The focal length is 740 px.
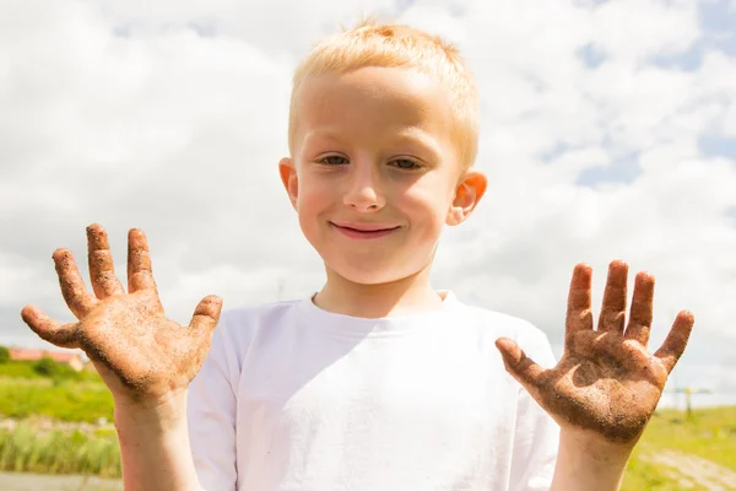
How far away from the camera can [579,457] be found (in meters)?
1.95

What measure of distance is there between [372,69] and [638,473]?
15754mm

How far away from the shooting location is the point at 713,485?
59.4 feet

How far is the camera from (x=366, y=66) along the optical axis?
228 cm

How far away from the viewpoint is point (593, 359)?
76.5 inches

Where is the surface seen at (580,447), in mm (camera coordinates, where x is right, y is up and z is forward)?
(557, -528, 1938)

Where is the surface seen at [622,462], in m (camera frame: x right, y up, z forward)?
(0.66, -0.57, 1.93)

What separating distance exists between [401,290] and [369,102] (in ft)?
2.06

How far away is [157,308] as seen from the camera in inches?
78.3

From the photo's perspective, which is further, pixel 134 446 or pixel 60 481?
pixel 60 481

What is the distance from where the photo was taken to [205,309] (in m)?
2.07

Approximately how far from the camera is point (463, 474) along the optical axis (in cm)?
219

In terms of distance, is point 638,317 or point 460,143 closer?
point 638,317

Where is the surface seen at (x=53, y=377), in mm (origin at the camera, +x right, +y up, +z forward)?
(-10107, -4236, 23797)

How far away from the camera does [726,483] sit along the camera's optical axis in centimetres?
1856

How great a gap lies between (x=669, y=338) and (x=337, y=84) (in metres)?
1.21

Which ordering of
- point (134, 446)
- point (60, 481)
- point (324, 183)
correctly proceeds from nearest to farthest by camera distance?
point (134, 446) < point (324, 183) < point (60, 481)

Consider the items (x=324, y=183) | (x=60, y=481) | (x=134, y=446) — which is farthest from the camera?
(x=60, y=481)

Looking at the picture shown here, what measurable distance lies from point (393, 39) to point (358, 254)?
725mm

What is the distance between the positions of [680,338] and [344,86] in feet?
3.95

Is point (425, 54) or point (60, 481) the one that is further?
point (60, 481)

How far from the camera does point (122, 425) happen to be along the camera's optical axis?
1.92 m

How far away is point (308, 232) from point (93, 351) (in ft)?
2.56
